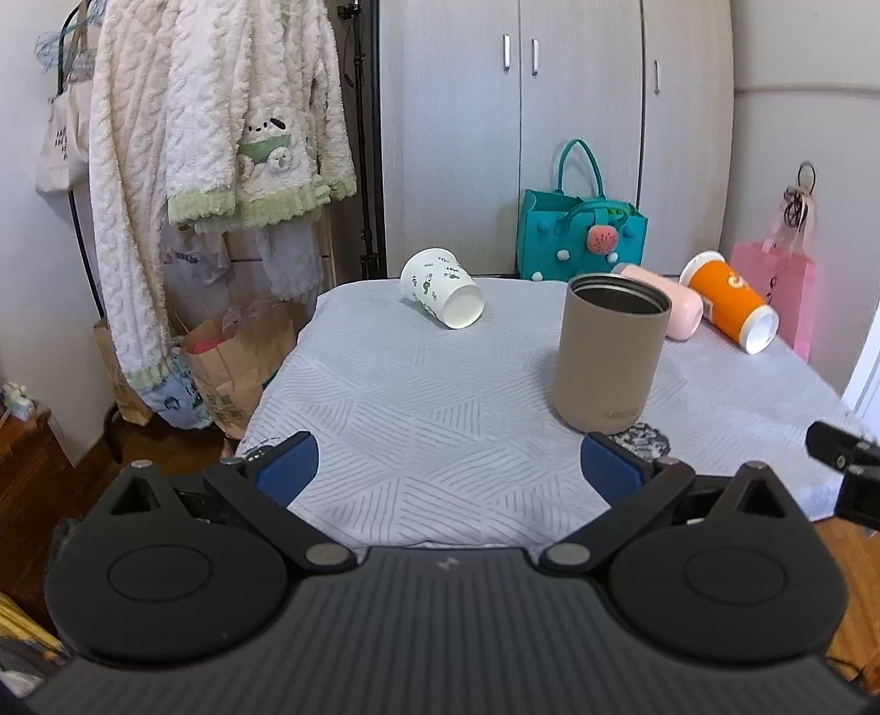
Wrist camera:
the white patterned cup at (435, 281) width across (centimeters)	6
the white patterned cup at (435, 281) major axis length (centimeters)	10
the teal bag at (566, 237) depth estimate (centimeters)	86
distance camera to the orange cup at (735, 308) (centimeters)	40
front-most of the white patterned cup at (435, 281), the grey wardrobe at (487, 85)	white patterned cup
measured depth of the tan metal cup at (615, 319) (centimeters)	24
